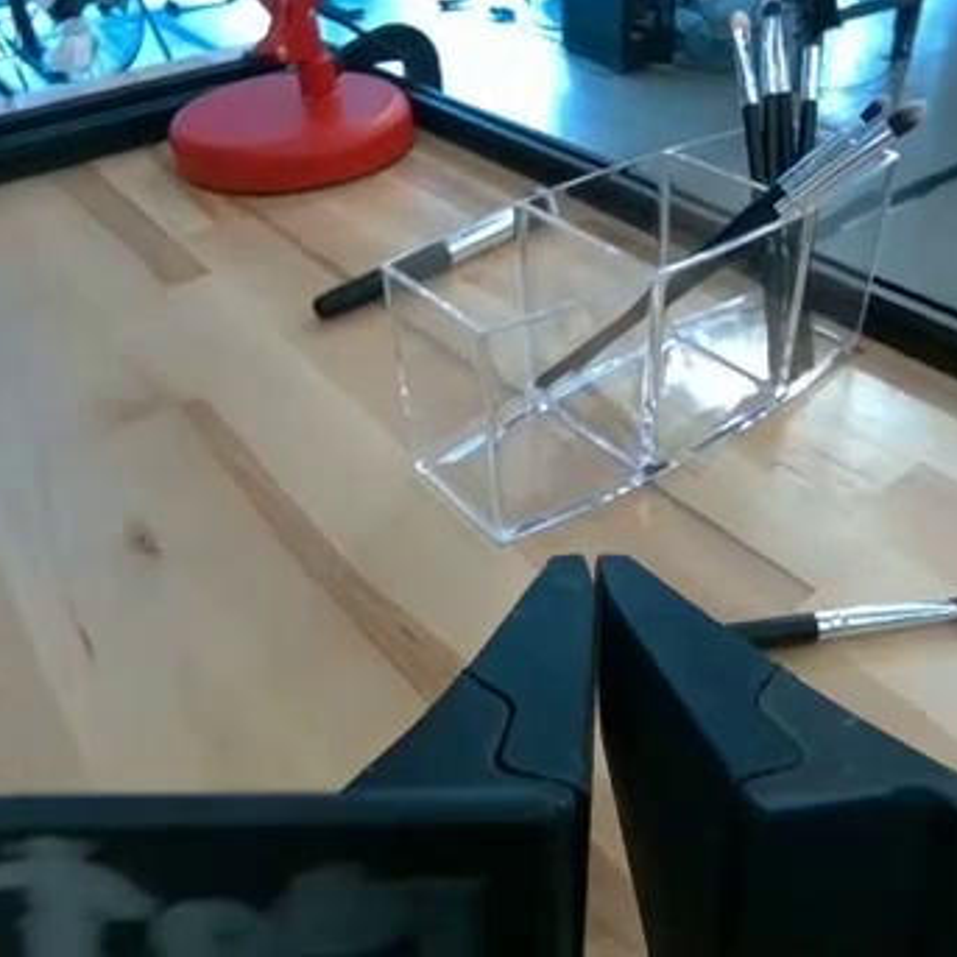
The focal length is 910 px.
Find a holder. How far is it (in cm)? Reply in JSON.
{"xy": [539, 442], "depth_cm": 32.9}
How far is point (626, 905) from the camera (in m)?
0.20
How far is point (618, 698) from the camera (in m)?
0.09
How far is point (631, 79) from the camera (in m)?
3.27
